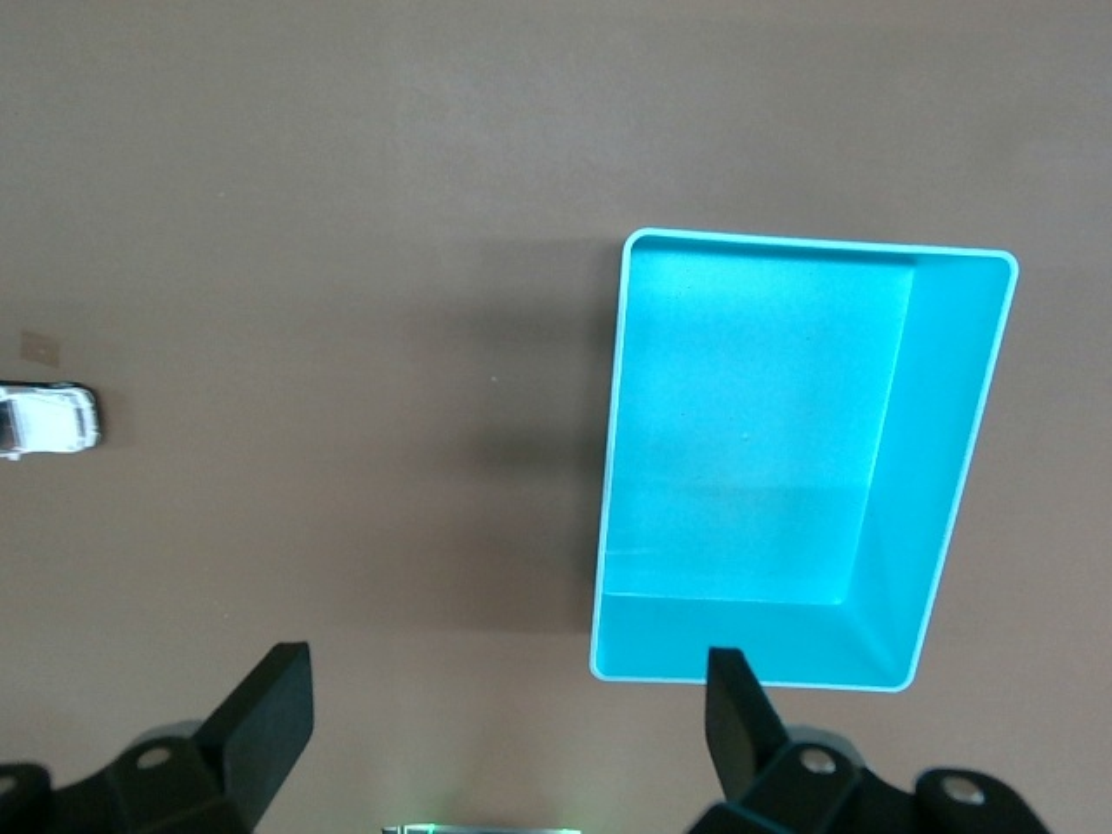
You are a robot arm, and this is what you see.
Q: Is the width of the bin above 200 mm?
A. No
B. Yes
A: B
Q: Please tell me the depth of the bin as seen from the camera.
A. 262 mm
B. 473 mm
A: B
